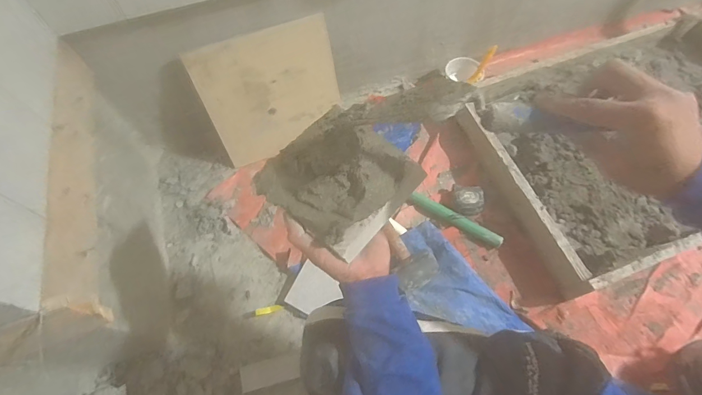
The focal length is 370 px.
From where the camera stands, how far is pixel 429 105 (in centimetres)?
33.3

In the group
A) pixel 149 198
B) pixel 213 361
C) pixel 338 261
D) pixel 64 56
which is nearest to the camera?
pixel 338 261

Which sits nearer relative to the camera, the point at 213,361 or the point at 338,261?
the point at 338,261

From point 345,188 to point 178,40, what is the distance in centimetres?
52.5

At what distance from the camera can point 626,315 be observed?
0.75 meters

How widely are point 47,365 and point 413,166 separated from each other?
2.239 ft

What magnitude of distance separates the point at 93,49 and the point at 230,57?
234mm

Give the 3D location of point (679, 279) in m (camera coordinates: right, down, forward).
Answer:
(0.690, 0.171, 0.769)

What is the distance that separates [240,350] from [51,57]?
0.61 meters

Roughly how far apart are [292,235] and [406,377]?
7.13 inches

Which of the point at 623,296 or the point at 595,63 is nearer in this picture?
the point at 623,296

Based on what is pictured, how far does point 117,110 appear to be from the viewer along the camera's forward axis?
2.589 ft

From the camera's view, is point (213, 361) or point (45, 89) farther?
point (213, 361)

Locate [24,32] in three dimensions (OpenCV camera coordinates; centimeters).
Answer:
(-46.6, -23.6, 52.4)

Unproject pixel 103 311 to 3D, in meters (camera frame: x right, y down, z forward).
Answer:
(-0.325, 0.149, 0.481)

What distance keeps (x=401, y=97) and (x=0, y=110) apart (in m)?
0.48

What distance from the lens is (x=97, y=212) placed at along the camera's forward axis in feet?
1.95

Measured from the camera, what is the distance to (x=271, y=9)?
2.307ft

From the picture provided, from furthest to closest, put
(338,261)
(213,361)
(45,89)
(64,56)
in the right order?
(213,361)
(64,56)
(45,89)
(338,261)

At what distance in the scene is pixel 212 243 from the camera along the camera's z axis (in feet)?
2.79

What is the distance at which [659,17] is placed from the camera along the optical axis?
1.09 meters

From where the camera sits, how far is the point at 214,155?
0.92 meters

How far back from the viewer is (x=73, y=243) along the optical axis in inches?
19.60
